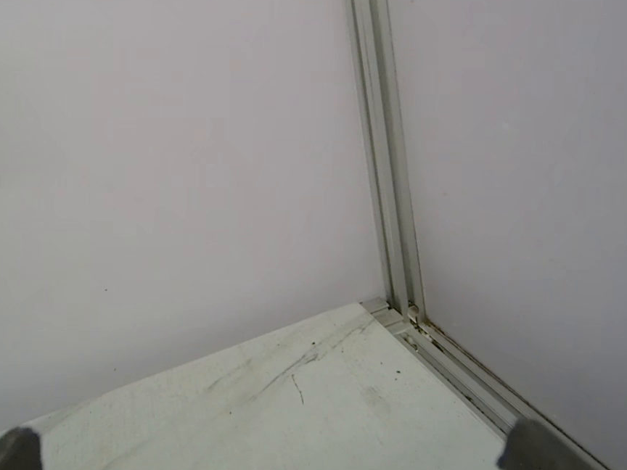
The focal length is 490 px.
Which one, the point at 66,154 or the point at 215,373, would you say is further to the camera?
the point at 215,373

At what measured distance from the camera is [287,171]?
499 millimetres

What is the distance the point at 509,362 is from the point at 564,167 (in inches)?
6.89

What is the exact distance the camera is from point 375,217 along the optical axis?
1.782 feet

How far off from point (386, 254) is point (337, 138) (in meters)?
0.132

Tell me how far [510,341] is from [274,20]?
33.8 cm

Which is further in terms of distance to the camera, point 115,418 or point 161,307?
point 161,307

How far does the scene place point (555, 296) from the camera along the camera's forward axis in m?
0.372

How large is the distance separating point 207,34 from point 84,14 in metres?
0.109

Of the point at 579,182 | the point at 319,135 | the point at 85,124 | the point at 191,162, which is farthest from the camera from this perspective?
the point at 319,135

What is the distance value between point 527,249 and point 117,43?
1.225ft

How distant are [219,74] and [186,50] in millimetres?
38

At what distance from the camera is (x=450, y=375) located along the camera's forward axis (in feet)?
1.495

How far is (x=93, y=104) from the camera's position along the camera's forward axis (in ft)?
1.351

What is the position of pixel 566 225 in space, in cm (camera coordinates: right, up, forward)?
(16.6, 0.8, 34.4)

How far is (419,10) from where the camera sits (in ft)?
1.376

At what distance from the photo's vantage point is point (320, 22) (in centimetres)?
47.2

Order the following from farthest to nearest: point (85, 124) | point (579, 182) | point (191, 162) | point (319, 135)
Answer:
1. point (319, 135)
2. point (191, 162)
3. point (85, 124)
4. point (579, 182)

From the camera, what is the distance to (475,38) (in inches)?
14.59

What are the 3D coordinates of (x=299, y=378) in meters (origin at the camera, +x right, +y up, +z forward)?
(-0.015, -0.116, 0.452)

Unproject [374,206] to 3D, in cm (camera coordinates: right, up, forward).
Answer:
(6.3, 3.2, 54.0)

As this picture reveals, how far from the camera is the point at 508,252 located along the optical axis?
40.4cm
